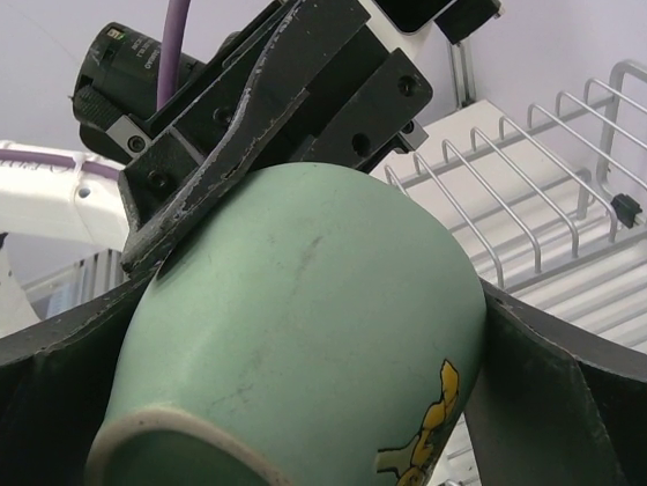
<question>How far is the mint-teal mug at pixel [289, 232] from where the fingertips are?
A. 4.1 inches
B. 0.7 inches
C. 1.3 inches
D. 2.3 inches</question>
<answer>D.</answer>
